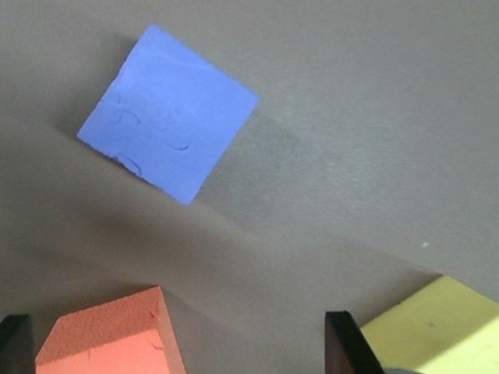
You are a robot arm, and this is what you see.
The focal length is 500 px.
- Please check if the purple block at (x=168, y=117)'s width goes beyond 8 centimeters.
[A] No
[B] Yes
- A
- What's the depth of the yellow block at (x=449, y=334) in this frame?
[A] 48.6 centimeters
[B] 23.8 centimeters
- B
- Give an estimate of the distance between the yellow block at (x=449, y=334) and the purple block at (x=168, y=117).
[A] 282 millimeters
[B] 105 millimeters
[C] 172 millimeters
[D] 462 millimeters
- C
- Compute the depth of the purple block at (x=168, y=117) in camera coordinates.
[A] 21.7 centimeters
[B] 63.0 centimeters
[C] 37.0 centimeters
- A
